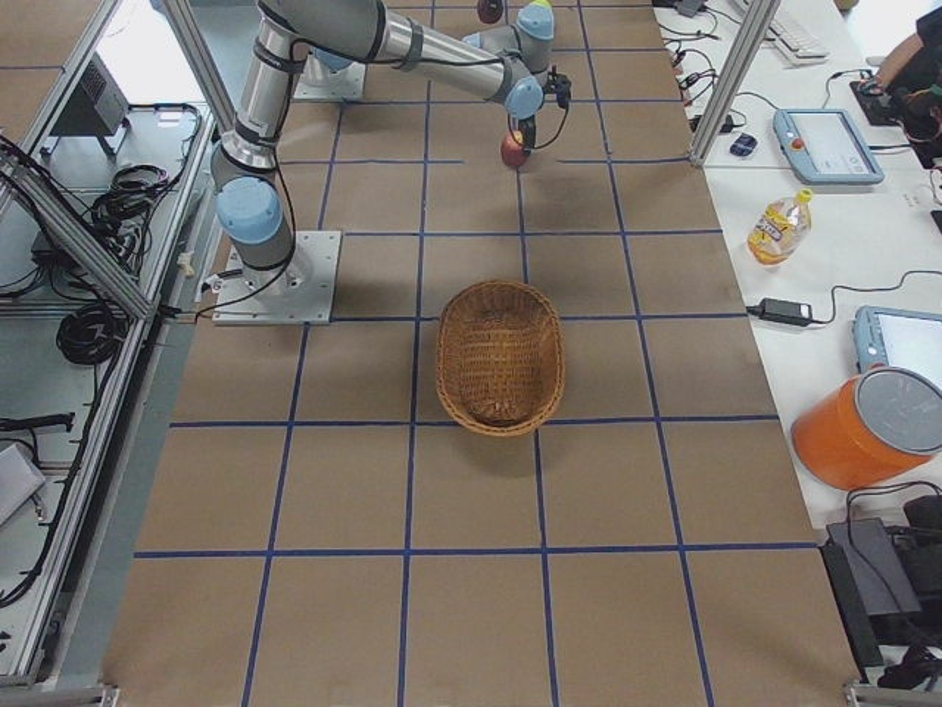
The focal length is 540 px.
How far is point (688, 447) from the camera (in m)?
1.032
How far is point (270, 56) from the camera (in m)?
0.937
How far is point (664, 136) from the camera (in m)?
1.460
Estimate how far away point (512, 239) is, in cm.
128.9
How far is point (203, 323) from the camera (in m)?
1.174
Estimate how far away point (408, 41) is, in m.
0.870
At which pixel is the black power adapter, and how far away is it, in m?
(792, 312), 1.254 m
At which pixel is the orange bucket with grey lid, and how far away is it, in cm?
(867, 429), 91.9 cm
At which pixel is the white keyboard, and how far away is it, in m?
(799, 52), 1.709 m
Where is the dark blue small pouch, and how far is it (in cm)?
(742, 148), 151.9 cm
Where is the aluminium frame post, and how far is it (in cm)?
(745, 53), 113.8 cm
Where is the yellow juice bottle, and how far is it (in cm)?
(785, 223), 124.8 cm
